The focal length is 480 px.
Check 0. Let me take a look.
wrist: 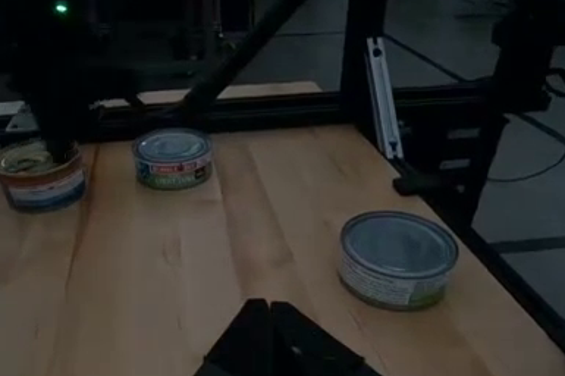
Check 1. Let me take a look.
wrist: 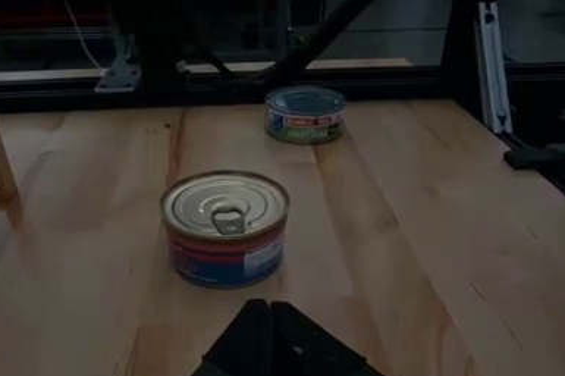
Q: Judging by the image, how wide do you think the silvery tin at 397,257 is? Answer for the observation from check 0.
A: 7.7 cm
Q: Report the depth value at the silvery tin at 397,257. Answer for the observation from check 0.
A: 34.3 cm
